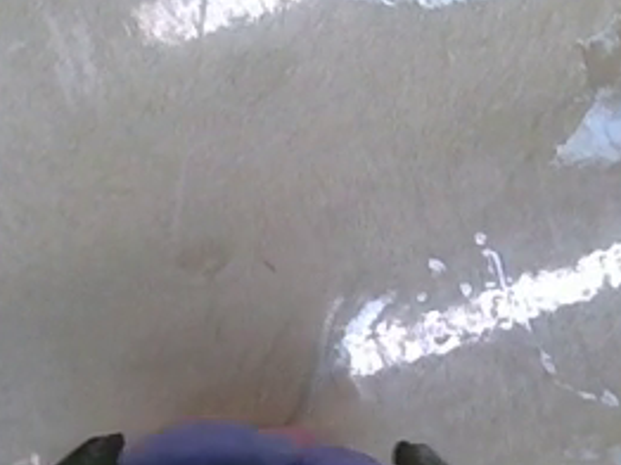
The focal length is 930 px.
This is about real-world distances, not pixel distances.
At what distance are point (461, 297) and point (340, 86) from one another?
0.047 meters

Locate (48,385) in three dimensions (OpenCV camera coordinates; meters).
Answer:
(-0.049, 0.029, 0.172)

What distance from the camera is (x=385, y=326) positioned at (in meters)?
0.179

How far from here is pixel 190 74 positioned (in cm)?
17.1

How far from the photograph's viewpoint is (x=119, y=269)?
0.564 feet

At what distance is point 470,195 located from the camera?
0.180 meters

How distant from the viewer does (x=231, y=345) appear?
176mm

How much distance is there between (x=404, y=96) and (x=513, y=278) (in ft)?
0.136

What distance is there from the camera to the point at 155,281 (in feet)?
0.568

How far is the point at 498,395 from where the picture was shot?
18.3 cm

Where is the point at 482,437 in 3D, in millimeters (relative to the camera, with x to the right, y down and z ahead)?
(35, 41, 184)

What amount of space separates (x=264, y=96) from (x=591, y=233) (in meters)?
0.070

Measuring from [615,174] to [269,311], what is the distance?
0.073 metres

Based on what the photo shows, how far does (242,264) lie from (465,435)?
56mm

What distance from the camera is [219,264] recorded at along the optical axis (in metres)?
0.174

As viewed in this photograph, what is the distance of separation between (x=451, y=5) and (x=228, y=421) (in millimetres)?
89

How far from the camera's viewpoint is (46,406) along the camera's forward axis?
17.2cm

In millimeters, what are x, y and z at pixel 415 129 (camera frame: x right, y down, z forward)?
(20, -19, 177)
